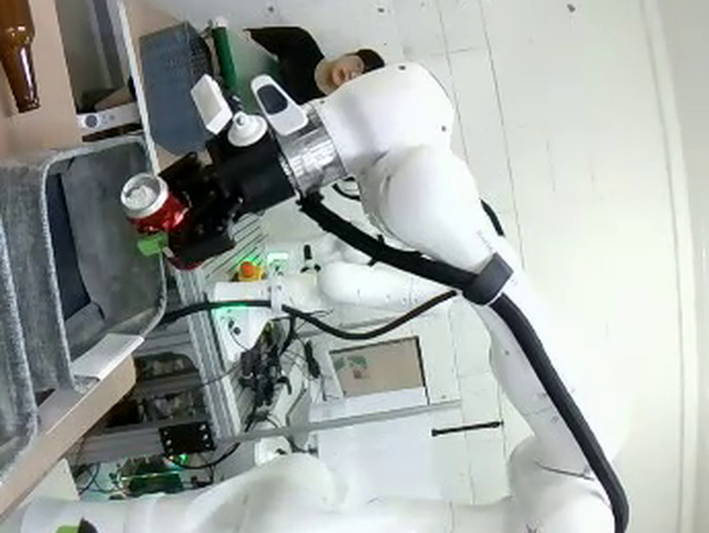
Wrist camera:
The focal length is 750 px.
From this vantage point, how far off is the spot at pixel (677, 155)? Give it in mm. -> 3145 mm.
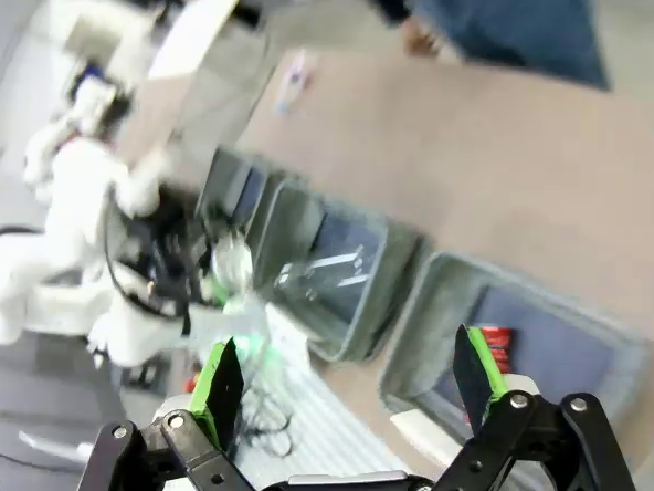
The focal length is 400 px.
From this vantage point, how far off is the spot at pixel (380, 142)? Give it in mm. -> 733 mm.
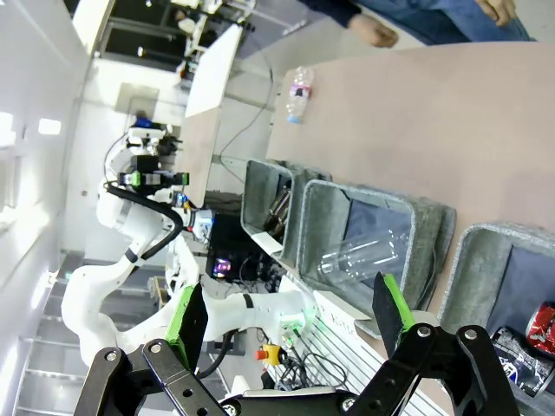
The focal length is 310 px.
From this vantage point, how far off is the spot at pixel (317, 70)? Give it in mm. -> 867 mm.
